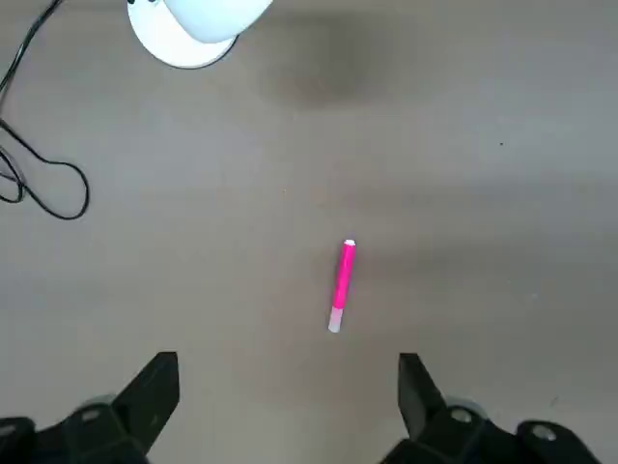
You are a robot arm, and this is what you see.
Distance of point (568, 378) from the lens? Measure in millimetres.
It's about 558 mm away.
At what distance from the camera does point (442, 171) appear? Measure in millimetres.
The camera is 505 mm from point (442, 171).
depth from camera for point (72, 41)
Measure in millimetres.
About 473 mm.
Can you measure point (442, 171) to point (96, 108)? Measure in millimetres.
About 467 mm, straight-line.
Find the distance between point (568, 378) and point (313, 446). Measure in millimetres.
The distance is about 398 mm.
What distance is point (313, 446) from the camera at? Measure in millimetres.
570 mm from the camera.
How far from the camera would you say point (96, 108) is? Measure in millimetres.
Point (96, 108) sits about 486 mm away.
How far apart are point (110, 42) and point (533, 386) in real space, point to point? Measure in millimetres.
Roughly 762 mm.
